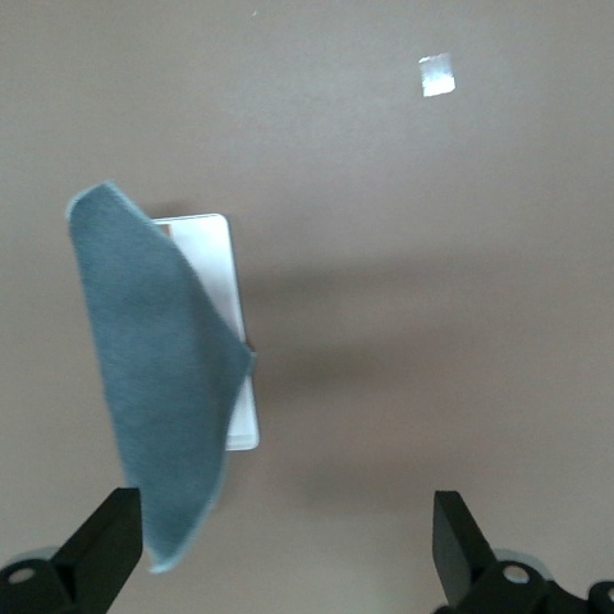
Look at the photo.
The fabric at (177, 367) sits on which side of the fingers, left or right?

Hmm, left.

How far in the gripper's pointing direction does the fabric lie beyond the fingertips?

I'd say 20.7 cm.

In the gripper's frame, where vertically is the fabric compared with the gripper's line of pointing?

Around 0.3 cm up, I think.

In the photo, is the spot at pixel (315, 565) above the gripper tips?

No.

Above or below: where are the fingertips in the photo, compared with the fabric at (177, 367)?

In the photo, the fingertips are below the fabric at (177, 367).

